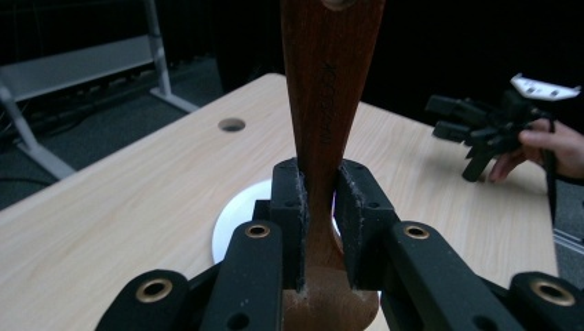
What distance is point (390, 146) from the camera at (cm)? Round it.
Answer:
54 cm
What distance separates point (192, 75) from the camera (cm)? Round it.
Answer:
234 cm
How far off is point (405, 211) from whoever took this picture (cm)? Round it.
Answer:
42 cm
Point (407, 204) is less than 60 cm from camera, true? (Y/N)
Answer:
Y
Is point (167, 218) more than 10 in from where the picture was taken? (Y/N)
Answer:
Y
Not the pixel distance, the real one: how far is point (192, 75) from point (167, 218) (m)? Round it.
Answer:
2.21 m
